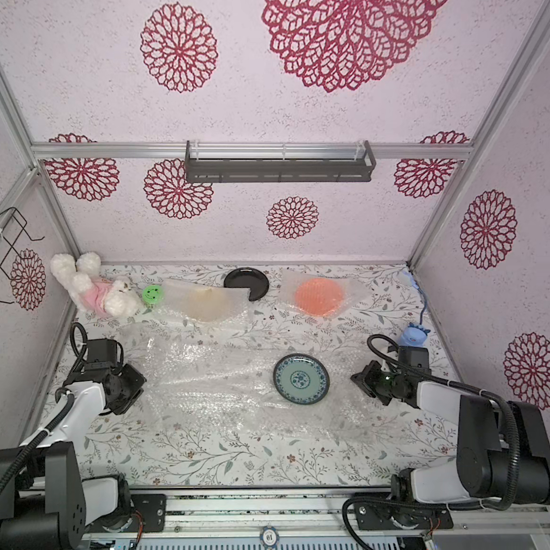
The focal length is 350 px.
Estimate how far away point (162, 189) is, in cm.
105.0
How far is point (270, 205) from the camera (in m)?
1.105
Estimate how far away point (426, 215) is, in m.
1.138
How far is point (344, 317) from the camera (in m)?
1.096
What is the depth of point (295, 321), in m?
1.081
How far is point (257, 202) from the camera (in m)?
1.097
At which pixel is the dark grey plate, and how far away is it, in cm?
(245, 276), 118.0 cm
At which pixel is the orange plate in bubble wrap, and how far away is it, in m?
(324, 293), 1.108 m
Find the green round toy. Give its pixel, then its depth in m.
(153, 294), 1.091 m
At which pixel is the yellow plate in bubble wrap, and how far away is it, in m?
(195, 302), 1.097 m
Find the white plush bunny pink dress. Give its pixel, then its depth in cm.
(89, 290), 99.6 cm
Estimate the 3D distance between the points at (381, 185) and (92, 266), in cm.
93.8
